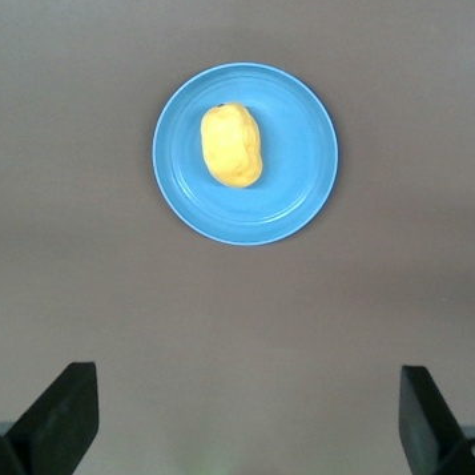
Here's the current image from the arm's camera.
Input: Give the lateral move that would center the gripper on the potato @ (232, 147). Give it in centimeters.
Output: Left 4.3 cm
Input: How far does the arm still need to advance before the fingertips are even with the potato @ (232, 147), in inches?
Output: Around 14.6 in
